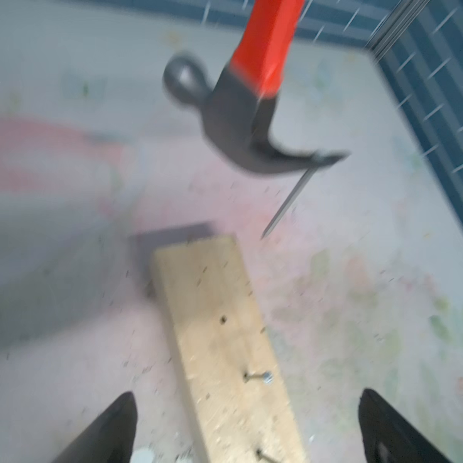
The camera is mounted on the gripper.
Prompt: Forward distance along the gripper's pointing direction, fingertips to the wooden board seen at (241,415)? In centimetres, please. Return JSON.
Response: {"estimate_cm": 6.4}

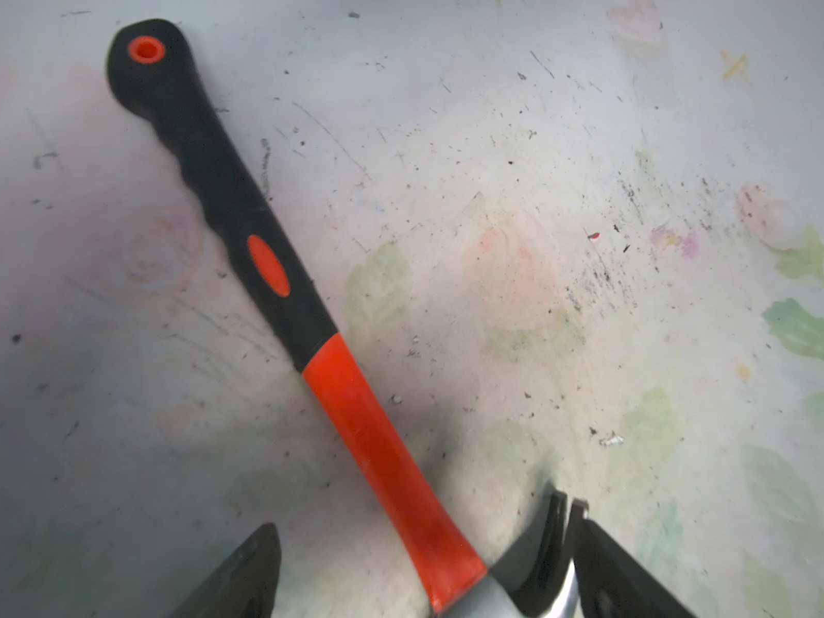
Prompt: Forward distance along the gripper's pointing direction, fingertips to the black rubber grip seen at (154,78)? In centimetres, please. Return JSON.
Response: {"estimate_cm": 9.6}

